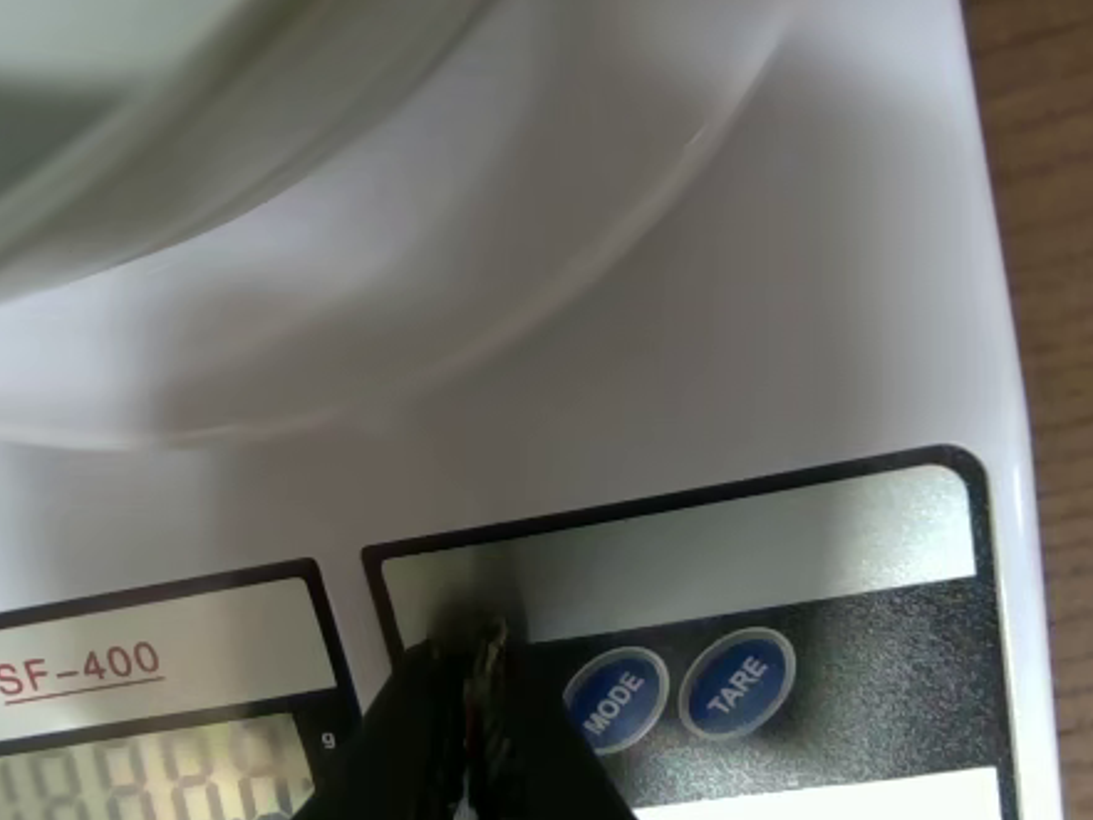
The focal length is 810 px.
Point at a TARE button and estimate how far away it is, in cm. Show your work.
Location: (744, 670)
Edges: (690, 730), (783, 637)
Span in pixels = √((783 − 690)² + (730 − 637)²) = 132 px
True span ≈ 1.5 cm
Depth = focal length × true span ÷ span in pixels = 810 × 1.5 ÷ 132 = 9.2 cm
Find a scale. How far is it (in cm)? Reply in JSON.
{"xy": [717, 476], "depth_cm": 8.7}
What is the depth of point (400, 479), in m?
0.09
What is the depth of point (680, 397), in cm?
8.6
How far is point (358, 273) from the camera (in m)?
0.08
